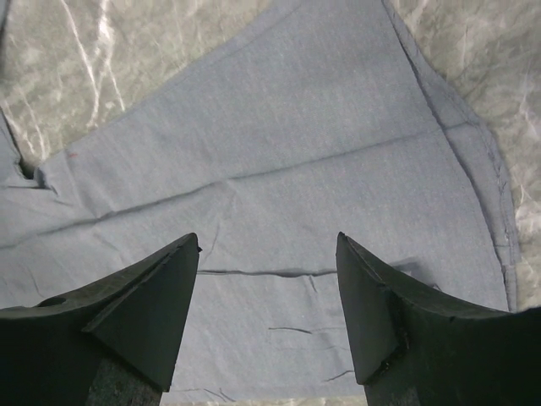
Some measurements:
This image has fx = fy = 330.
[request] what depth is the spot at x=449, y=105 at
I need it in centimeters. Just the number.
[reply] 20.8
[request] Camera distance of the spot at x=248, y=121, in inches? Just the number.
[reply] 9.7
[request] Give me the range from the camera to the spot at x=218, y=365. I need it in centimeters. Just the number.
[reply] 37.2
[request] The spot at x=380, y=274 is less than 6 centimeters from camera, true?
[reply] No
